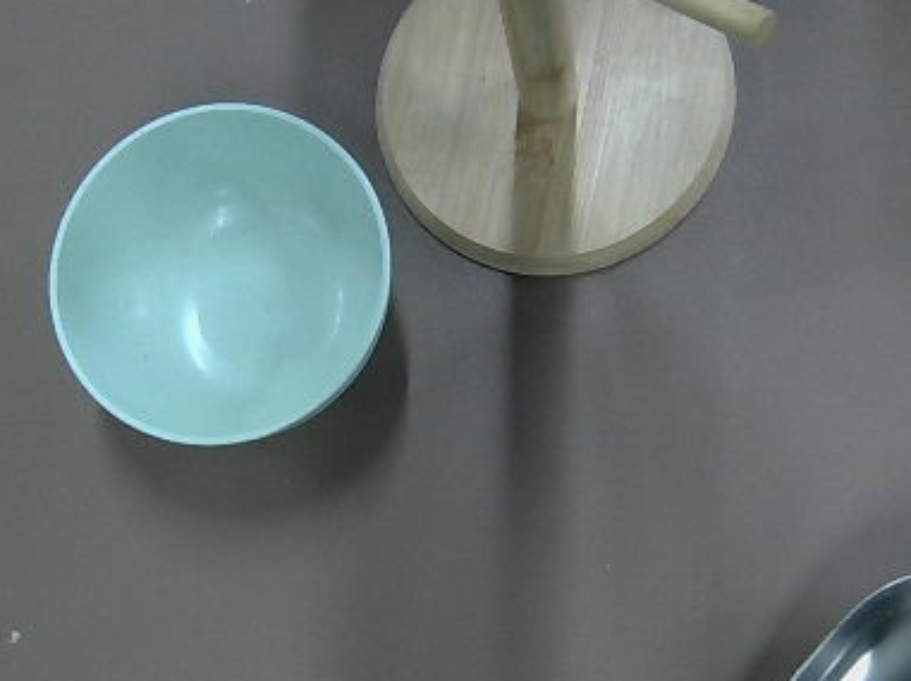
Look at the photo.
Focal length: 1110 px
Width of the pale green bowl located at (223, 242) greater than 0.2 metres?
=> Nope.
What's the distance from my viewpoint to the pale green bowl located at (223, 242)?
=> 0.471 metres.
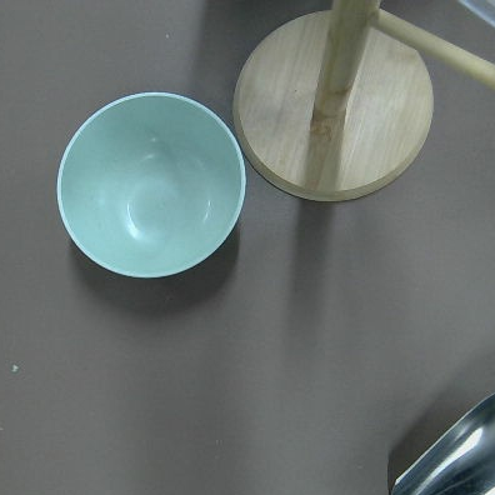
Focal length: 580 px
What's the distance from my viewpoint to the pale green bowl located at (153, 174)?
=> 0.456 metres.
